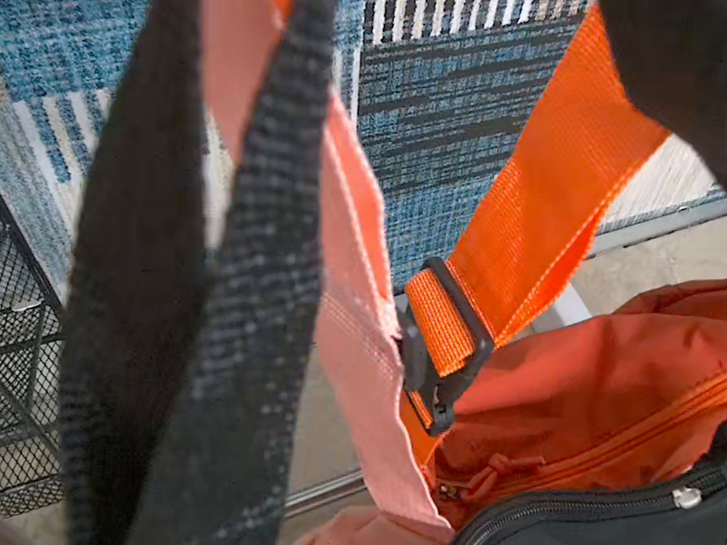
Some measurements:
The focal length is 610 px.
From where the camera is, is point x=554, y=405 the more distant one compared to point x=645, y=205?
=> no
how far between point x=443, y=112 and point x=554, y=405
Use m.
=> 0.223 m
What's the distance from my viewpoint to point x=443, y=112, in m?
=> 0.465 m
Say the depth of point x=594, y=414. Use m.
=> 0.351 m
